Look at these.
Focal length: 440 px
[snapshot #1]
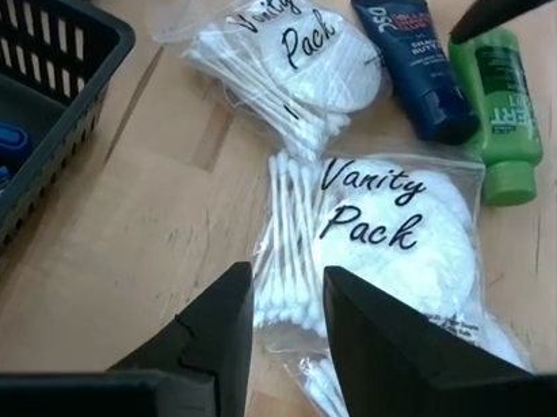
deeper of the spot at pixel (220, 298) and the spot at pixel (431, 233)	the spot at pixel (431, 233)
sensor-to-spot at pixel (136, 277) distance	16.9 centimeters
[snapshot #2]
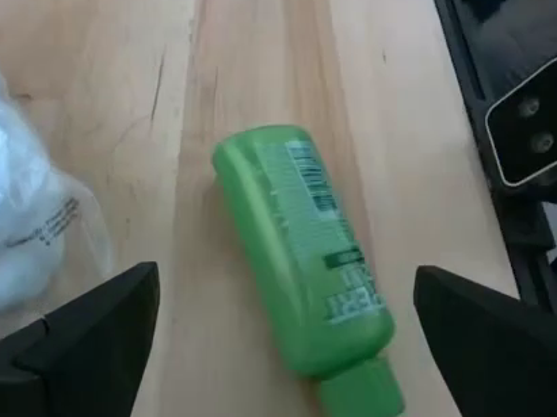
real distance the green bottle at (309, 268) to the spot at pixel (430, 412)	6.8 centimeters
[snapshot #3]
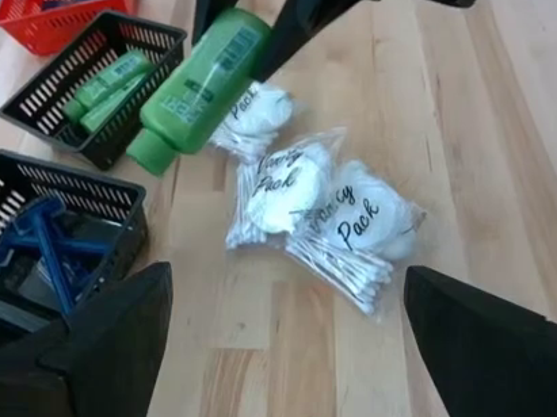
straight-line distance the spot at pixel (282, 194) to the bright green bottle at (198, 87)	11.8 centimeters
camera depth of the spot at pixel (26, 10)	49.7 centimeters
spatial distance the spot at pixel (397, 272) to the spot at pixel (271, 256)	8.9 centimeters
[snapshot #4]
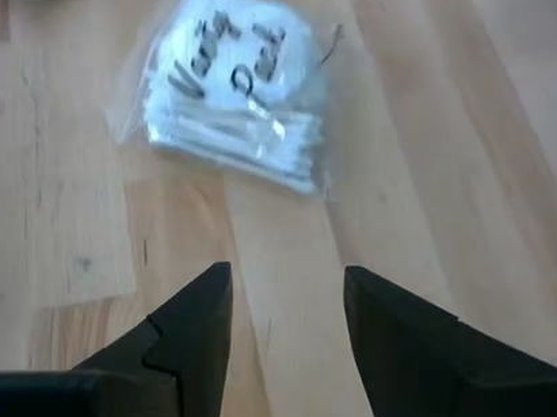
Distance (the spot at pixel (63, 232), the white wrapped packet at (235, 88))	9.3 centimeters
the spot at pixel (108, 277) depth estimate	17.3 centimeters
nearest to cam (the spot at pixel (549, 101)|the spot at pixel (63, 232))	the spot at pixel (63, 232)
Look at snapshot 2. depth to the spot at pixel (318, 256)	13.2 centimeters
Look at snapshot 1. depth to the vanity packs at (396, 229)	16.9 centimeters
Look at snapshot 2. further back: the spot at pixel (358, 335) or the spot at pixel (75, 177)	the spot at pixel (75, 177)
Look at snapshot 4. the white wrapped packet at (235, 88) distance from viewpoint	18.3 centimeters
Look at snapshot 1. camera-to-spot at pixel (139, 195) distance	18.1 centimeters
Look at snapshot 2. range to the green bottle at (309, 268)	13.0 centimeters
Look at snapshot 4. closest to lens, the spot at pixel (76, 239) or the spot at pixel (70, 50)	the spot at pixel (76, 239)
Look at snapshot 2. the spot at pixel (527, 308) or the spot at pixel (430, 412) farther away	the spot at pixel (430, 412)
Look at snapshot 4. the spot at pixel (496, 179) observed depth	22.4 centimeters
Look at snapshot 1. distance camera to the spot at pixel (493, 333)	16.8 centimeters
